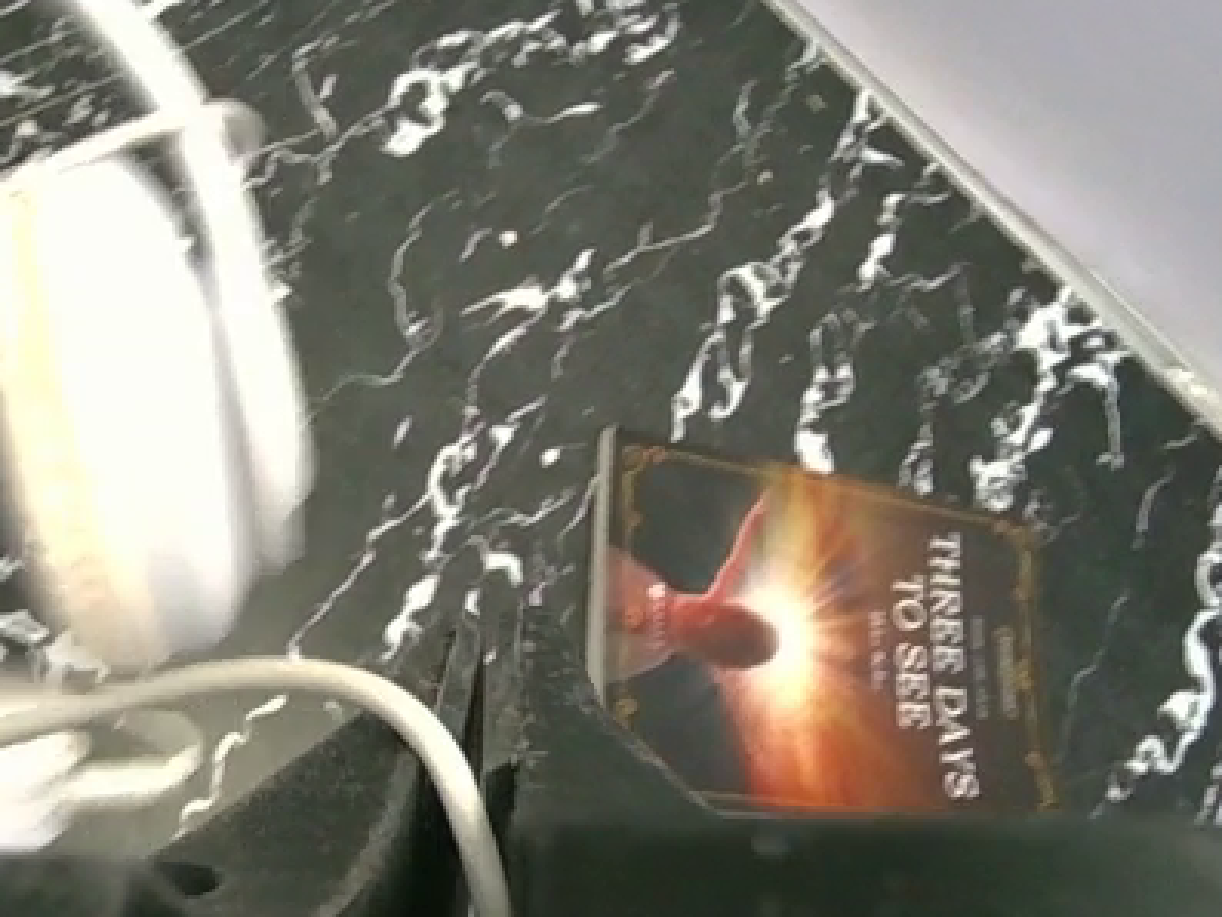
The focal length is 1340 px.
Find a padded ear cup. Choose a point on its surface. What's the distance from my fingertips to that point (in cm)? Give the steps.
Where the fingertips would meet: pixel (485, 633), depth ~ 14.9 cm
Padded ear cup: pixel (115, 444), depth ~ 20.5 cm
Forward = object depth - fingertip depth = 20.5 - 14.9 = 5.6 cm
Right of the fingertips ~ -6.0 cm
Down from the fingertips ~ -2.2 cm
Straight-line distance = sqrt(forward**2 + right**2 + down**2) = sqrt(5.6**2 + (-6.0)**2 + (-2.2)**2) = 8.5 cm
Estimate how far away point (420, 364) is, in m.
0.505
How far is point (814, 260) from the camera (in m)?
0.595
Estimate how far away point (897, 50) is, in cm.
63.5
